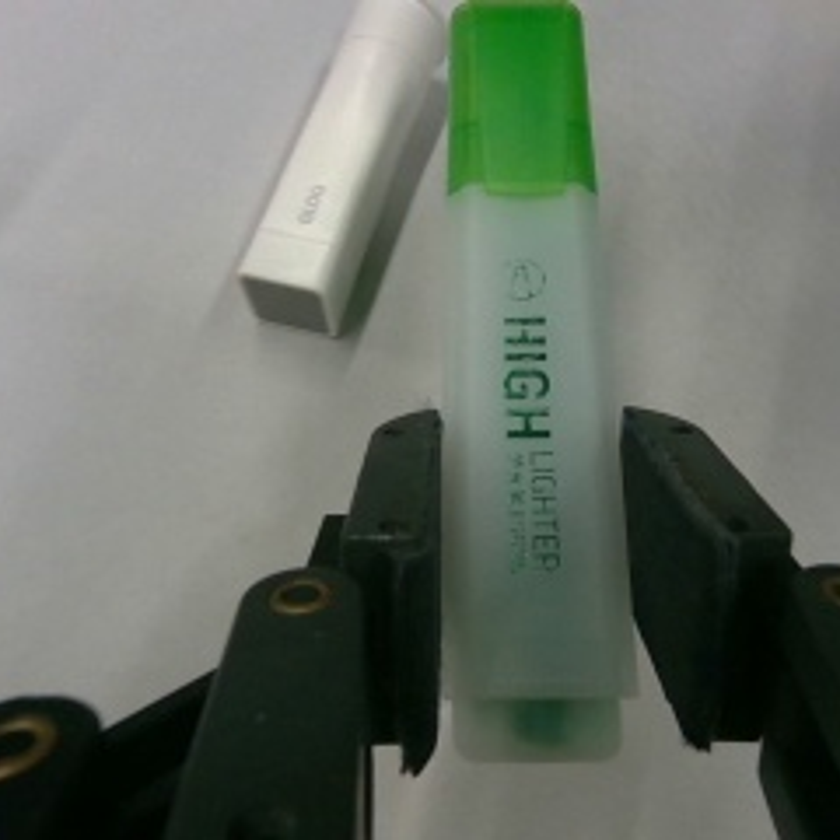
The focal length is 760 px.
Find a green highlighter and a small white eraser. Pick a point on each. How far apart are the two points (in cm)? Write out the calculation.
Green highlighter: pixel (533, 512), depth: about 8.4 cm
Small white eraser: pixel (306, 250), depth: about 15.6 cm
Difference in the image plane: about 6.1 cm
Depth difference = 15.6 - 8.4 = 7.2 cm
Total distance = sqrt(difference in the image plane^2 + depth difference^2) = sqrt(6.1^2 + 7.2^2) = 9.4 cm
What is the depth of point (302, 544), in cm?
15.0
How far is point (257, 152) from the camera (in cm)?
19.5
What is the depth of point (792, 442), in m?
0.165
